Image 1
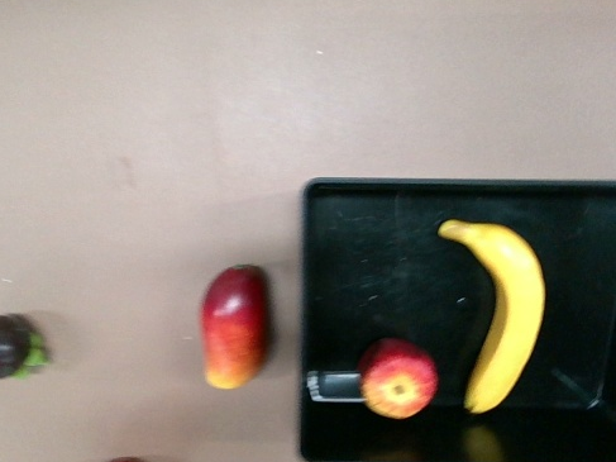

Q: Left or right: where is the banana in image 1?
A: Right
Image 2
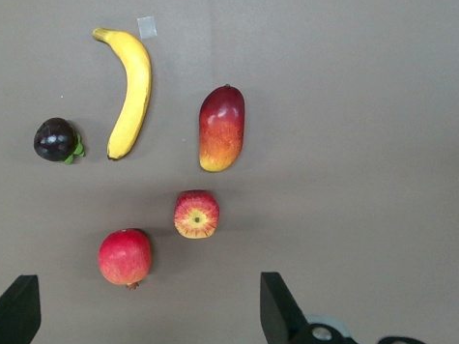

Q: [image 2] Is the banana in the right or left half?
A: Left
